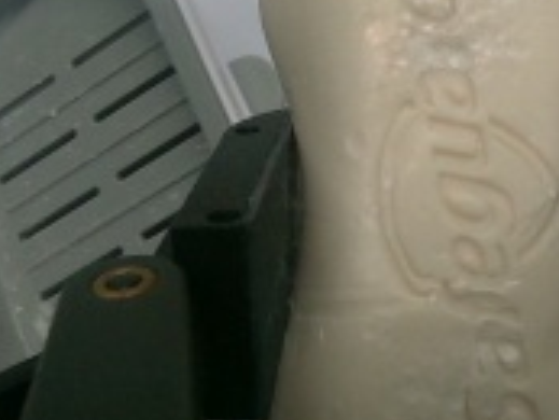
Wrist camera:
Assess if the point at (418, 392) is at a larger distance from the camera than the slotted drain insert at (21, 169). Write 1 for yes and 0 for no.
Answer:
0
What's the z-distance of the point at (450, 379) from the camera? In cm, please. Leave out the unit.
Answer:
7.6
Are the camera and the point at (386, 360) less than 4 centimetres apart? Write 1 for yes and 0 for no.
Answer:
0
For the log: distance between the slotted drain insert at (21, 169) and the point at (418, 392)? In cm, please. Leave out the unit.
Answer:
13.9
Along the viewing direction, how far away is the point at (379, 231)? In cm, please. Leave out the unit.
Answer:
7.9
Compute the depth of the point at (512, 8) in camera coordinates. In cm, please. Leave out the unit.
Answer:
7.6
Calculate the distance from the point at (386, 360) to the point at (512, 8). In cm, please. Leave out the unit.
Answer:
4.2
